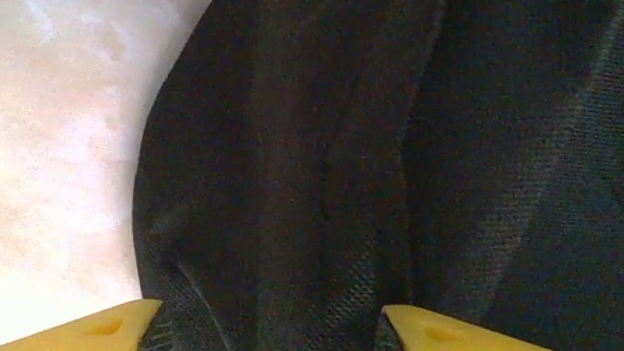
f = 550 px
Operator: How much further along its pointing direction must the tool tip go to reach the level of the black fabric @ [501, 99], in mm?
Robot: Roughly 76 millimetres.
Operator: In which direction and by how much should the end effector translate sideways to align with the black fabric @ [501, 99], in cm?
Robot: Right by 6.5 centimetres.
